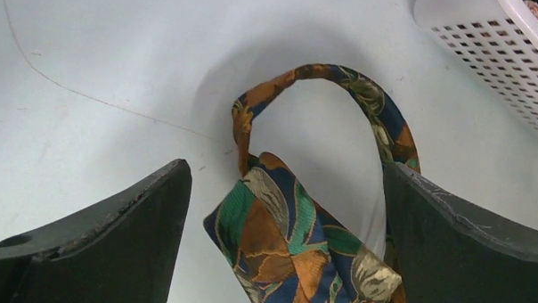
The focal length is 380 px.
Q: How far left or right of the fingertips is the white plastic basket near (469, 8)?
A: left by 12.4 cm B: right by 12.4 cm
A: B
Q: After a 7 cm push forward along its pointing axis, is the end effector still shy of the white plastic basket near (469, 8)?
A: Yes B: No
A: A
